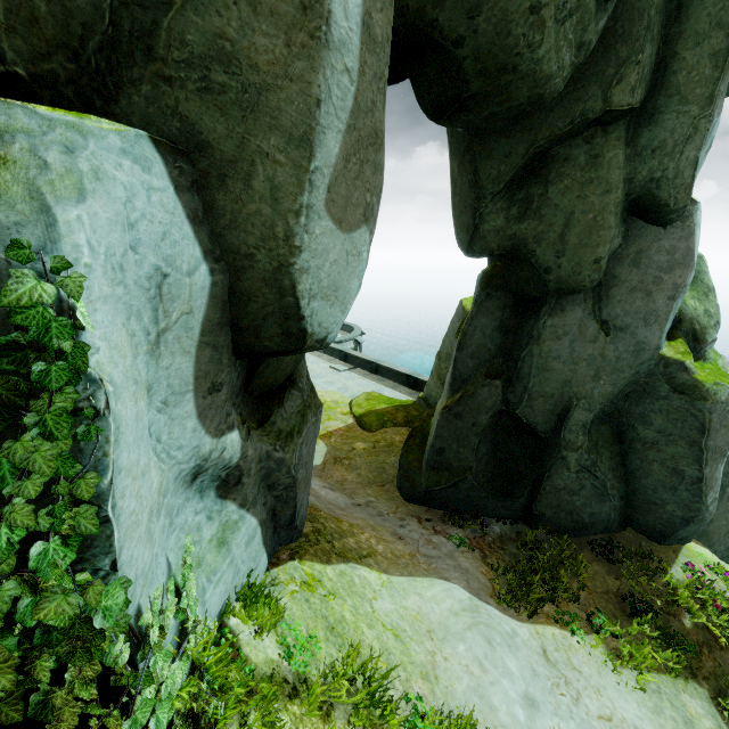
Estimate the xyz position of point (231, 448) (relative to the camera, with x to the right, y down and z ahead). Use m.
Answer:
(-1.42, 0.90, 3.90)

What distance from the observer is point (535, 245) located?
7398 mm

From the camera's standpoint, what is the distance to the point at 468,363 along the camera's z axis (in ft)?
30.9

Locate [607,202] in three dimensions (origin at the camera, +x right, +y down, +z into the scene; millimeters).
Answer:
(4475, -2987, 6707)

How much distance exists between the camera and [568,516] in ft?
29.7

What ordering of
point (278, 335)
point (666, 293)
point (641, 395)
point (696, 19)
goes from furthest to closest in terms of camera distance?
1. point (641, 395)
2. point (666, 293)
3. point (696, 19)
4. point (278, 335)

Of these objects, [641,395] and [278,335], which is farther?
[641,395]

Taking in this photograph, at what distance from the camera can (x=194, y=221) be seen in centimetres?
270

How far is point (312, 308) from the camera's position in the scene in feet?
11.3

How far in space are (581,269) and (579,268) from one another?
0.17 ft

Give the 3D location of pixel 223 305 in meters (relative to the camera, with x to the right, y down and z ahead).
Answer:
(-1.20, -0.50, 3.11)

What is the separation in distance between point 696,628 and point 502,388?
605 centimetres

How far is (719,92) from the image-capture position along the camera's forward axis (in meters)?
6.08

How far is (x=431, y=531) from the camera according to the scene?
29.9 feet

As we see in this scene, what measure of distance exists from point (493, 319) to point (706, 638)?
7.74 m

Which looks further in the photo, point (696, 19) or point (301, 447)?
point (696, 19)

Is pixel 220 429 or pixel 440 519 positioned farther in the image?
pixel 440 519

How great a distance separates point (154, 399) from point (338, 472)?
32.9 feet

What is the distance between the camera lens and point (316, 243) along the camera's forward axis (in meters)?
3.20

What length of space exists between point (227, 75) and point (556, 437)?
902 centimetres

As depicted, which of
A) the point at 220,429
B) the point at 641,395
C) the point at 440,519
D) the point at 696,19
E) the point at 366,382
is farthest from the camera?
the point at 366,382

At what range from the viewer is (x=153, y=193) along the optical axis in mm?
2348

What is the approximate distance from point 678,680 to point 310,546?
750 centimetres
